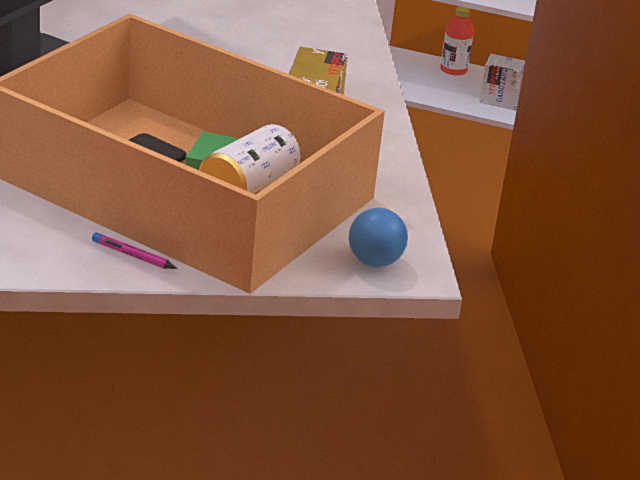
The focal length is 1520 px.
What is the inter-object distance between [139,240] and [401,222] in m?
0.29

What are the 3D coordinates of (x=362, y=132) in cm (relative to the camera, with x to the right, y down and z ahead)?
(4.9, -12.3, 174.2)

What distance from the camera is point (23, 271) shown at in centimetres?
164.7

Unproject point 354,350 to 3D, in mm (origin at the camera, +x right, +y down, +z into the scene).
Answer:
(60, 192, 2641)

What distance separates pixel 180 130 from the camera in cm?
192.8

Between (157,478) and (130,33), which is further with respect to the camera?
(157,478)

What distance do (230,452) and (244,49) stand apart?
25.71 inches

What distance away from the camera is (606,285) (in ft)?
7.29

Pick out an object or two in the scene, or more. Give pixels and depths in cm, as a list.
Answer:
- marker (132, 251): 168.2 cm

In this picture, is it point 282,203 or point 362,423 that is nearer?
point 282,203

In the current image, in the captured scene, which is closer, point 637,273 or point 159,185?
point 159,185

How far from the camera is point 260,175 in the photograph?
5.664 ft

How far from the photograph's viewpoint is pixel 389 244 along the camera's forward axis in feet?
5.49

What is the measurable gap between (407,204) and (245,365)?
2.695 ft

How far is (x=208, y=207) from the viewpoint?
1628 millimetres

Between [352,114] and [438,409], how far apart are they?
0.87 meters

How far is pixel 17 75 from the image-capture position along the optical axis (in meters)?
1.77

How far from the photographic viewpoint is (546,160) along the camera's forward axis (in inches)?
100.63
